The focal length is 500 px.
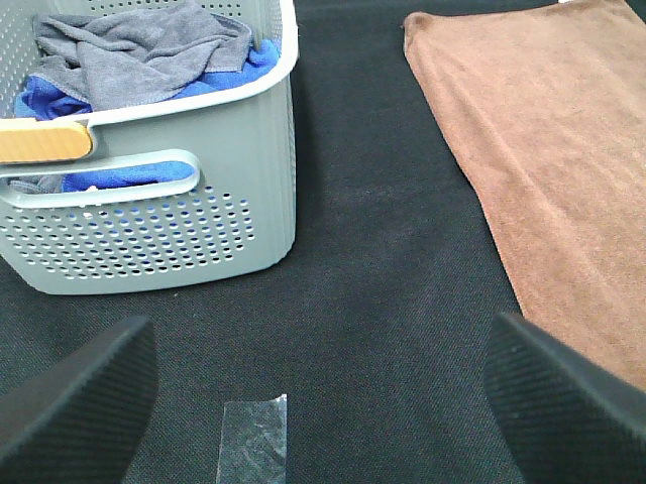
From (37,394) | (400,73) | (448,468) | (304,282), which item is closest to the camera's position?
(37,394)

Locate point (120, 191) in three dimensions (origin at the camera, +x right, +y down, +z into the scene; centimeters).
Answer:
(-12.7, -1.8, 31.8)

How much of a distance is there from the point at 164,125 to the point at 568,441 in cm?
25.2

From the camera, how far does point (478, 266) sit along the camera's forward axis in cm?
42.8

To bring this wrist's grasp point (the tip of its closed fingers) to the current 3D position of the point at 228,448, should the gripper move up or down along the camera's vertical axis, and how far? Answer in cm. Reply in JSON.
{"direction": "down", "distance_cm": 12.3}

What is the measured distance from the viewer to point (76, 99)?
46.7 centimetres

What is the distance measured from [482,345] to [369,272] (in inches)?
4.16

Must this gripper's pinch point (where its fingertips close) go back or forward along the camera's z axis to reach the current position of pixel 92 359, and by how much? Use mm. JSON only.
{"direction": "back", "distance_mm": 28}

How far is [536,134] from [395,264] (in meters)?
0.234

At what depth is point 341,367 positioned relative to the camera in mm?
373

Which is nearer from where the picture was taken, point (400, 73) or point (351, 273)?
point (351, 273)

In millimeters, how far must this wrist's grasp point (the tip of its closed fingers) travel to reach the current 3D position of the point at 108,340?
48

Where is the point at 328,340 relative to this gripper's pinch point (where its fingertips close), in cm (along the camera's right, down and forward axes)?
(0.6, 6.2, 26.6)

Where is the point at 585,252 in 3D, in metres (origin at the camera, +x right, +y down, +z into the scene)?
(0.228, 0.028, 0.432)

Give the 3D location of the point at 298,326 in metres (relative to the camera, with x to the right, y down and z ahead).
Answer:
(-0.018, 0.085, 0.396)

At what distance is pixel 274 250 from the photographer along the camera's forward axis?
41.1cm

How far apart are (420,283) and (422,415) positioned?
10.9 cm

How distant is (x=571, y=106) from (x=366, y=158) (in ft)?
0.809

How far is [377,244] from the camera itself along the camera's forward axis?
1.463 ft

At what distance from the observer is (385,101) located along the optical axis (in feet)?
1.905

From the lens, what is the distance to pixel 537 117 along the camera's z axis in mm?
553

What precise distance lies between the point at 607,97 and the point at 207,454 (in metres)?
0.551

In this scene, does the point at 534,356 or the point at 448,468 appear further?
the point at 448,468

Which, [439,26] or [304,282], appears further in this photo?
[439,26]

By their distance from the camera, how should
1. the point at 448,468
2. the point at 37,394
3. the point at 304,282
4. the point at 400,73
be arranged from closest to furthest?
the point at 37,394 < the point at 448,468 < the point at 304,282 < the point at 400,73

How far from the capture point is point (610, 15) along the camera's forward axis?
2.249 ft

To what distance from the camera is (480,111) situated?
0.556 meters
